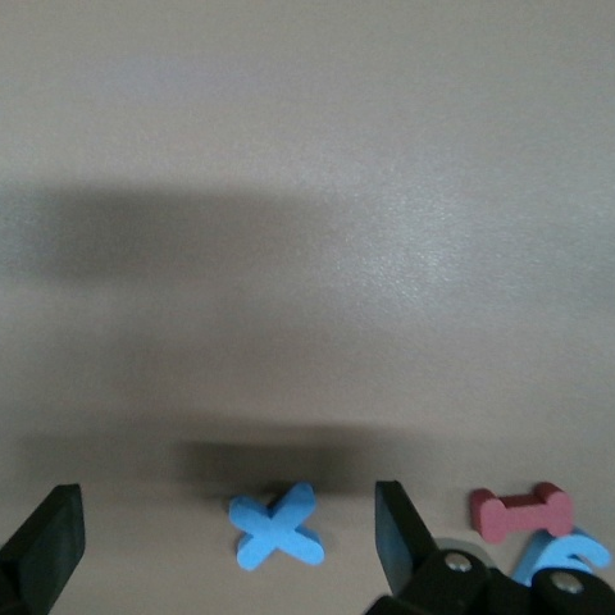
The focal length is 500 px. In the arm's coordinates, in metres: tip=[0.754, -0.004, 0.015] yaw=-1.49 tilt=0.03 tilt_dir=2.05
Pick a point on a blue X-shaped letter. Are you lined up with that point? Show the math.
Blue X-shaped letter: at (276, 528)
Going straight down, the gripper lands at: (234, 470)
Error right in the picture: about 0.015 m
Error up in the picture: about -0.018 m
Picture right, in the arm's axes = (cos(yaw), sin(yaw)) = (cos(-1.49), sin(-1.49)) = (0.081, -0.997)
Picture up, in the arm's axes = (-sin(yaw), cos(yaw)) = (0.997, 0.081)
Move = error right * picture right + error up * picture up = 0.015 * (0.081, -0.997) + (-0.018) * (0.997, 0.081) = (-0.017, -0.016) m
Goal = tip + move = (0.754, -0.004) + (-0.017, -0.016) = (0.737, -0.020) m
Length of the move = sqrt((-0.017)^2 + (-0.016)^2) = 0.023 m
Lined up (within 0.02 m)? 0.023 >= 0.02, so no
